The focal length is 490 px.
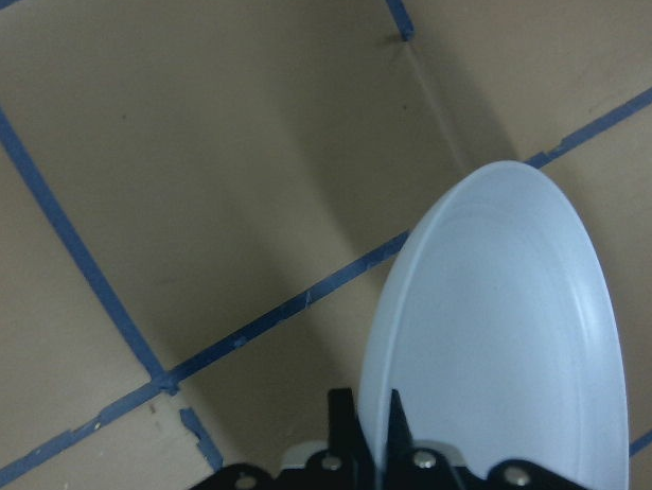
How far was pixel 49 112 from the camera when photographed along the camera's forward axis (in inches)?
11.15

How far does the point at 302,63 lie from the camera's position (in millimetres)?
306

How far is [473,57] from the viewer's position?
0.33m

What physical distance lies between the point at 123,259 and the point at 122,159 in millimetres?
60

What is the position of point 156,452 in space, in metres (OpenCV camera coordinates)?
(-0.109, 0.133, 0.316)

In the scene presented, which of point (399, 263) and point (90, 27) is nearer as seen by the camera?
point (399, 263)

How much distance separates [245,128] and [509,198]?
16.4 cm

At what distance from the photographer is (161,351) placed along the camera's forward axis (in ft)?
1.02

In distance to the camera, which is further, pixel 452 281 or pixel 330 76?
pixel 330 76

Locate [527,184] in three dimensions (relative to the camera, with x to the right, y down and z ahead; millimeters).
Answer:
(91, -28, 223)

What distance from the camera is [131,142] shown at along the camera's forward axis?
29.3cm

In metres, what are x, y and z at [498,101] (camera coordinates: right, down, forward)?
(0.116, -0.096, 0.330)

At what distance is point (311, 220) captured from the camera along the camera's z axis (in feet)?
1.04

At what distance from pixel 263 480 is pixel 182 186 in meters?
0.23

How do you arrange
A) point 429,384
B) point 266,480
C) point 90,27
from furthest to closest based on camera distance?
point 90,27
point 429,384
point 266,480

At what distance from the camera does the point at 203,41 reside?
0.29 meters

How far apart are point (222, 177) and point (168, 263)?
63 millimetres

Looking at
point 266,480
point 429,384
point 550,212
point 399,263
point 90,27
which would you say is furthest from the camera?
point 90,27

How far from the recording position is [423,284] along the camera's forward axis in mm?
203

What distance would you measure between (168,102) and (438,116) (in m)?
0.17

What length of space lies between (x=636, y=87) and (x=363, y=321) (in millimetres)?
256

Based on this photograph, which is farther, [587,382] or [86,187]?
[86,187]

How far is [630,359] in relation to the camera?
373mm
